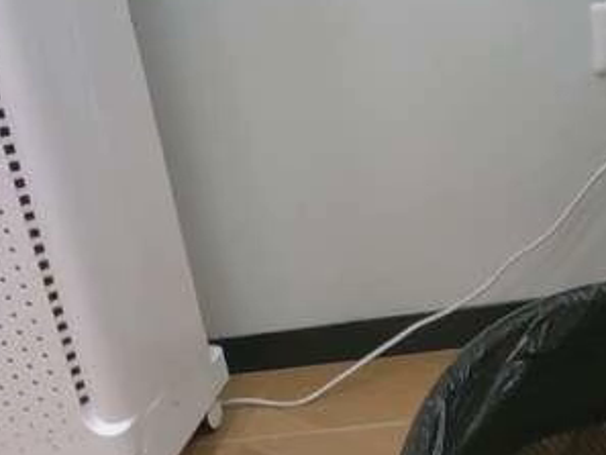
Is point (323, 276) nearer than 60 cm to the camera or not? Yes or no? No.
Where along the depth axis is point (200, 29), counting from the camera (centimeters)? Around 111.8 cm.
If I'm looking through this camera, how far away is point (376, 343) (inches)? Around 45.5 in.
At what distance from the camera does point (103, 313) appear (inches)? Around 28.4 in.
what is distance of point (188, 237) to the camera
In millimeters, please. Around 1184 mm.
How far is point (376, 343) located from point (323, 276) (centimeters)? Around 12.4 cm.
